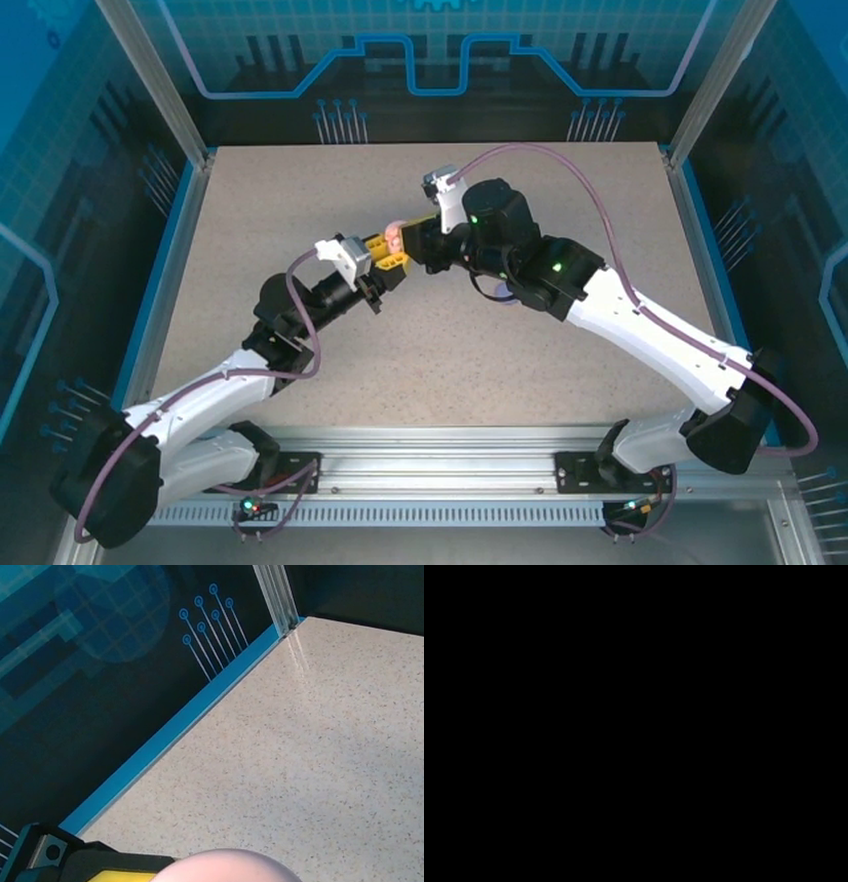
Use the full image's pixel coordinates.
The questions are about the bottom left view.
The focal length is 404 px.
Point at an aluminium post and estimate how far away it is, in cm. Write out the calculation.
Location: (270, 574)
Endpoints: (258, 584), (285, 574)
Apparent size = sqrt((285 - 258)^2 + (584 - 574)^2) = 29 px
Physical size ≈ 5.4 cm
Depth = focal length * physical size / apparent size = 404 * 5.4 / 29 = 75.2 cm
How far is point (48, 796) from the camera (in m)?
0.65
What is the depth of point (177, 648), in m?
0.71
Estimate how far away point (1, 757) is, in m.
0.58
